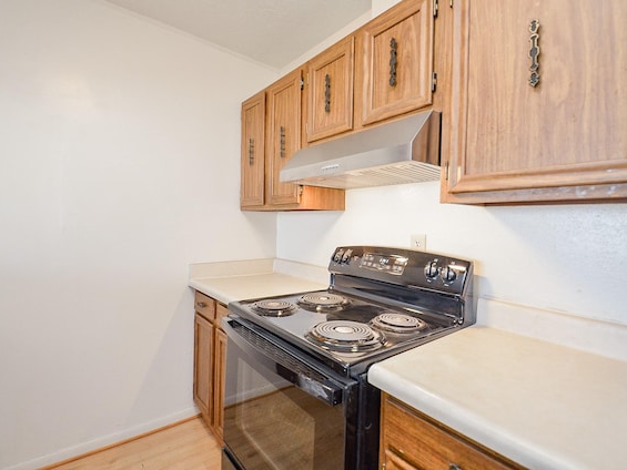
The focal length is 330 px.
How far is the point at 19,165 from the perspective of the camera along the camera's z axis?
170 cm

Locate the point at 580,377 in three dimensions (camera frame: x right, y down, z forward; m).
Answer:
(0.68, 0.36, 0.82)

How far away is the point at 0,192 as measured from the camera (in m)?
1.66

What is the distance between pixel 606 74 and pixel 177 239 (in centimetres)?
214

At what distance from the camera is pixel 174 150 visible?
213 cm

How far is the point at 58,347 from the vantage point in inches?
71.6

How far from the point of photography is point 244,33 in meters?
2.06

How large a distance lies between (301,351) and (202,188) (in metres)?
1.53

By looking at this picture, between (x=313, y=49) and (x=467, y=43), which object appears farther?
(x=313, y=49)

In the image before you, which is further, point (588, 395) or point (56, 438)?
point (56, 438)

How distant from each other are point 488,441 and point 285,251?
1988 mm

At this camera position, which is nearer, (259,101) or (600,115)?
(600,115)

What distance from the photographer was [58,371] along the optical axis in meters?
1.82

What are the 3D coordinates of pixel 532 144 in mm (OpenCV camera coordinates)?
(573, -237, 841)

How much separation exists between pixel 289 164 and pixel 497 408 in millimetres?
1322

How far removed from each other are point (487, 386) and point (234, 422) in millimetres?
1116

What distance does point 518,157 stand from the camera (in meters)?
0.87

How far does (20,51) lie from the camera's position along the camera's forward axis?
1683 millimetres

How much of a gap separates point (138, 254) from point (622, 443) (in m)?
2.18

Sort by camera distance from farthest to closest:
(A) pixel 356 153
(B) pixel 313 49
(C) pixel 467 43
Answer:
(B) pixel 313 49 > (A) pixel 356 153 > (C) pixel 467 43

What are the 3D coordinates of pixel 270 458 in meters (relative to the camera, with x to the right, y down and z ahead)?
(-0.16, 0.81, 1.21)

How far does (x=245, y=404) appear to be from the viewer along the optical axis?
1378mm

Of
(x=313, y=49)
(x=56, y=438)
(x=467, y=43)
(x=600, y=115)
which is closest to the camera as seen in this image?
(x=600, y=115)
